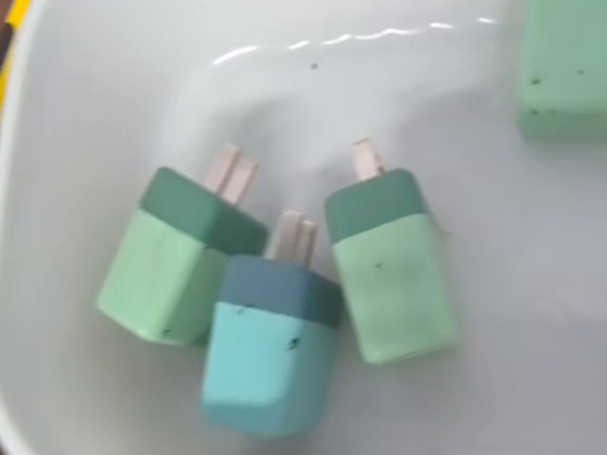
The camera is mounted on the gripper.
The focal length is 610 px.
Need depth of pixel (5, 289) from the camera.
7.2in
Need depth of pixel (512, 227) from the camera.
7.7in
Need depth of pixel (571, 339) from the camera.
7.1in
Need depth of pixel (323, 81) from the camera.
8.9in
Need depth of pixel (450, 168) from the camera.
8.2in
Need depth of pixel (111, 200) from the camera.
8.7in
